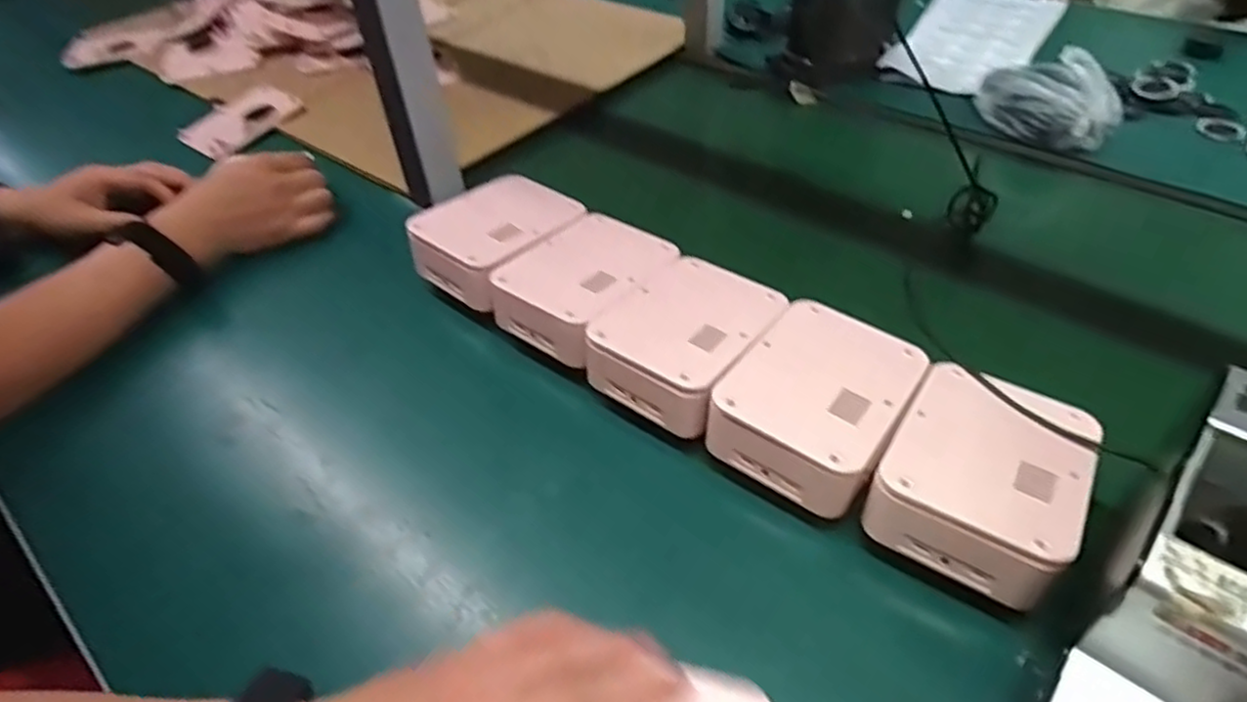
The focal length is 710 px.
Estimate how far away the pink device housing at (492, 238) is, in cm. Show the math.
Opposite edges: (534, 180), (434, 285)
True size ≈ 12.3 cm
Apparent size = √((534 − 434)² + (285 − 180)²) = 145 px
Distance from the camera = focal length × true size ÷ apparent size = 710 × 12.3 ÷ 145 = 60.2 cm
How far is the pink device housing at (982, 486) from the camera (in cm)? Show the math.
Opposite edges: (886, 446), (1082, 541)
True size ≈ 12.4 cm
Apparent size = √((1082 − 886)² + (541 − 446)²) = 218 px
Distance from the camera = focal length × true size ÷ apparent size = 710 × 12.4 ÷ 218 = 40.4 cm
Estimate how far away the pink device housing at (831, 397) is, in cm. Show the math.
Opposite edges: (856, 319), (766, 487)
True size ≈ 12.2 cm
Apparent size = √((856 − 766)² + (487 − 319)²) = 191 px
Distance from the camera = focal length × true size ÷ apparent size = 710 × 12.2 ÷ 191 = 45.4 cm
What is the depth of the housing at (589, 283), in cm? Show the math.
Opposite edges: (622, 222), (520, 339)
True size ≈ 12.2 cm
Apparent size = √((622 − 520)² + (339 − 222)²) = 155 px
Distance from the camera = focal length × true size ÷ apparent size = 710 × 12.2 ÷ 155 = 55.9 cm
